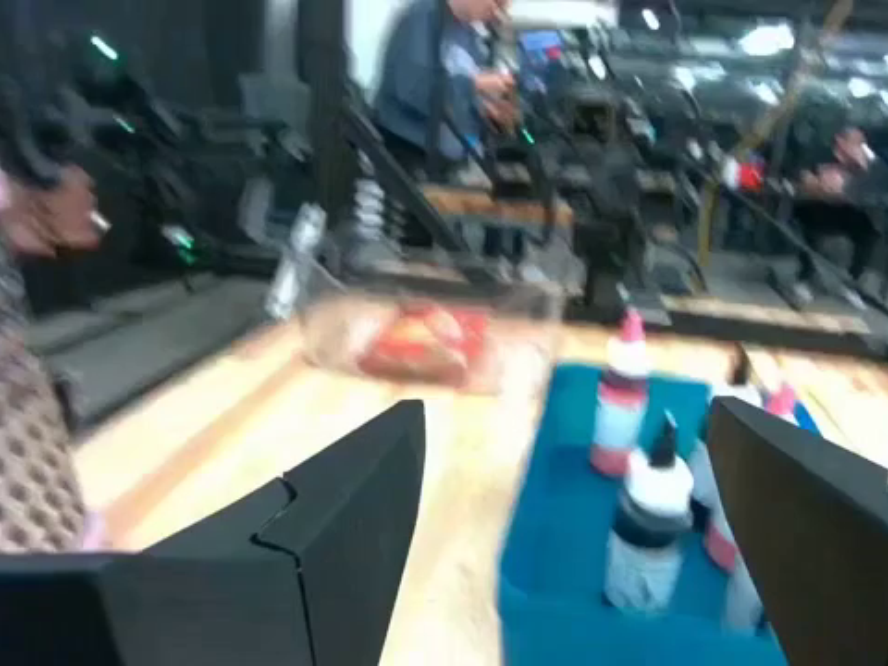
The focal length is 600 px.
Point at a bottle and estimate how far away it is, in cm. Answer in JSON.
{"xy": [652, 520], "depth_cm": 26.9}
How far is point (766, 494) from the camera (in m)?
0.087
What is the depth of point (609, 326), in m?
0.761
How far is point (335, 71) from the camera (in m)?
0.699
